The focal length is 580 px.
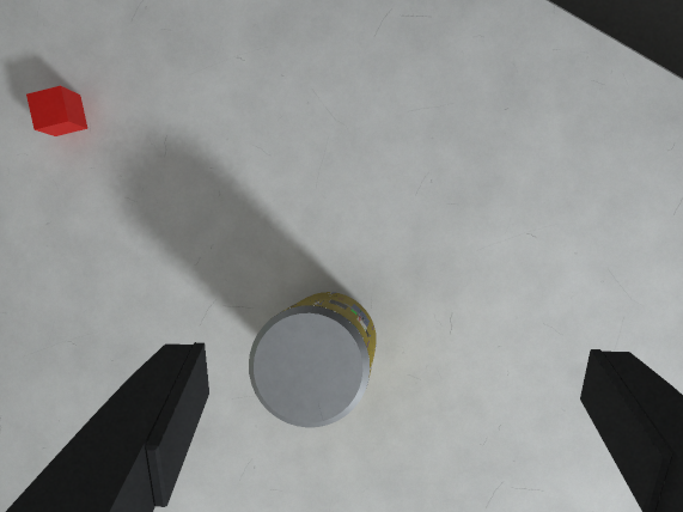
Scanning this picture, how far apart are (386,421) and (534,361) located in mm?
123

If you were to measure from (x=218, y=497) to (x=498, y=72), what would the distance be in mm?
399

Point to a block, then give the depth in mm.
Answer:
(56, 111), 449 mm

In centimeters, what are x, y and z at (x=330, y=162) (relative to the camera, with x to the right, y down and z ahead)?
(-0.8, -7.4, 45.7)

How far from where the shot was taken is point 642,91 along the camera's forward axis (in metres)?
0.433

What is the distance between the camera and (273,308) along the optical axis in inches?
18.27

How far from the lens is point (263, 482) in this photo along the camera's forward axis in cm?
46.8

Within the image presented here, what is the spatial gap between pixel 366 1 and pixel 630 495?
43.0 centimetres

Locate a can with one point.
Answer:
(313, 360)

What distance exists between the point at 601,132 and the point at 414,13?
0.169 m

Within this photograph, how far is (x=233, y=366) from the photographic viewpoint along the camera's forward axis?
0.468 metres

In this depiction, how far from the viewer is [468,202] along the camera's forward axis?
448 mm

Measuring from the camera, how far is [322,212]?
18.06 inches

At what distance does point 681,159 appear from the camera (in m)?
0.431

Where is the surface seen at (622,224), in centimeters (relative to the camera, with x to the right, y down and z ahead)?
(21.3, -2.4, 43.7)

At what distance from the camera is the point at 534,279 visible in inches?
17.47
